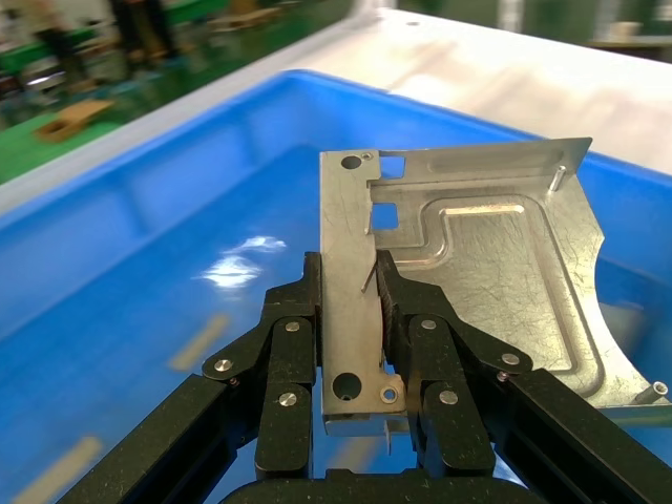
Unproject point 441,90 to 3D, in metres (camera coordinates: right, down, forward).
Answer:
(0.132, -0.202, 0.580)

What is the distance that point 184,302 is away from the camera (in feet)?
1.05

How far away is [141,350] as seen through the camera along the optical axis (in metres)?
0.29

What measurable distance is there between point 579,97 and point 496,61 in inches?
5.10

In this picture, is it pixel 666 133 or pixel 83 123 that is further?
pixel 83 123

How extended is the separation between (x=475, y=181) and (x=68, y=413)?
0.860 ft

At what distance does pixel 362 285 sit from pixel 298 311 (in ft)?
0.13

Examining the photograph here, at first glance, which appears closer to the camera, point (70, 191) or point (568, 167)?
point (568, 167)

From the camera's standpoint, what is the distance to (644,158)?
43.7 cm

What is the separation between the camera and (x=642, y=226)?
0.30 metres

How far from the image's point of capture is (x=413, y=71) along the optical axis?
0.63 meters

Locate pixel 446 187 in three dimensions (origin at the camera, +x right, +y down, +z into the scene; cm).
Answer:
(5.0, -2.9, 20.8)

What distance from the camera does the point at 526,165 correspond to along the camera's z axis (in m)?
0.21

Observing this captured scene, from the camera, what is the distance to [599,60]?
1.976 feet

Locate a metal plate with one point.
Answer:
[489,273]

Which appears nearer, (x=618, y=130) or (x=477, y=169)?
(x=477, y=169)

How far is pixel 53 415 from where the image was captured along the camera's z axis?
10.32 inches

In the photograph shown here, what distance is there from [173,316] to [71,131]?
6.384 feet
